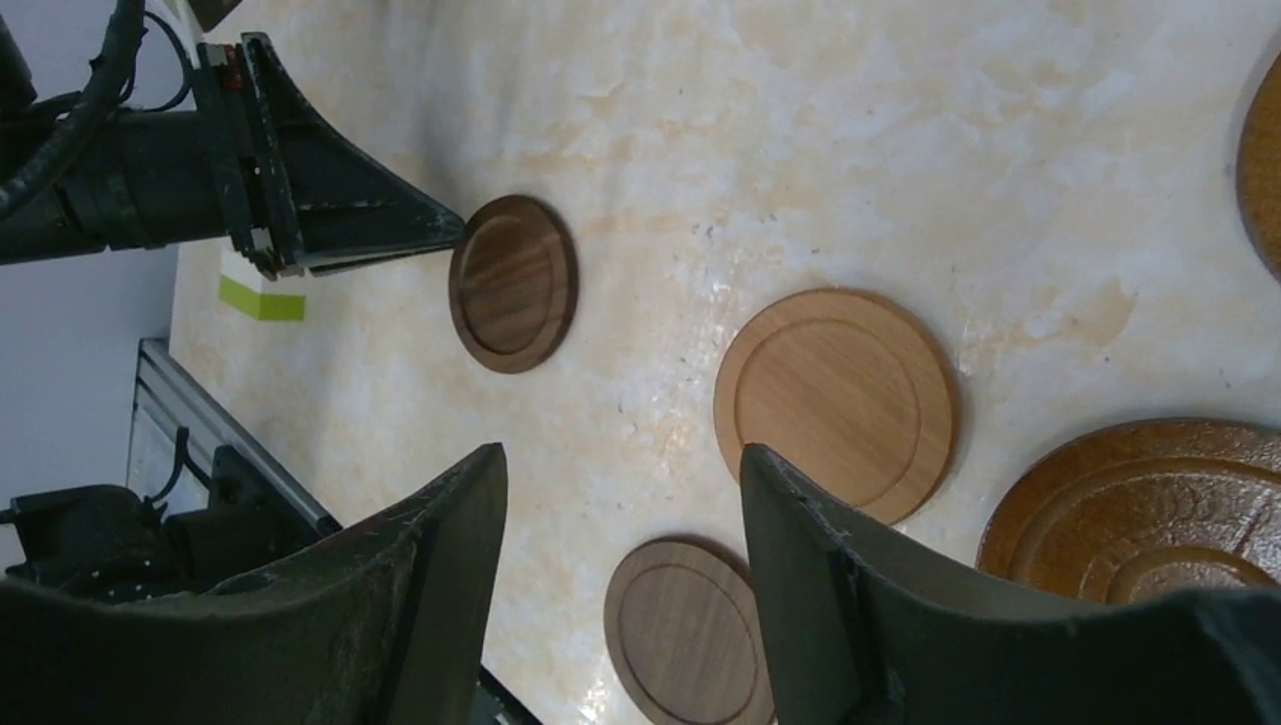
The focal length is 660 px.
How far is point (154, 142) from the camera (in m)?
0.274
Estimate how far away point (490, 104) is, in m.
0.342
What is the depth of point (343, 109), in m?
0.424
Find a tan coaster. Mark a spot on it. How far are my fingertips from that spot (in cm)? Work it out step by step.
Where the fingertips would meet: pixel (623, 457), depth ≈ 14.9 cm
Tan coaster: pixel (834, 381), depth ≈ 23.5 cm
Ahead = object depth - fingertip depth = 23.5 - 14.9 = 8.6 cm
Right of the fingertips ≈ 7.3 cm
Down from the fingertips ≈ -1.5 cm
Total distance = √(ahead² + right² + down²) = √(8.6² + 7.3² + (-1.5)²) = 11.4 cm
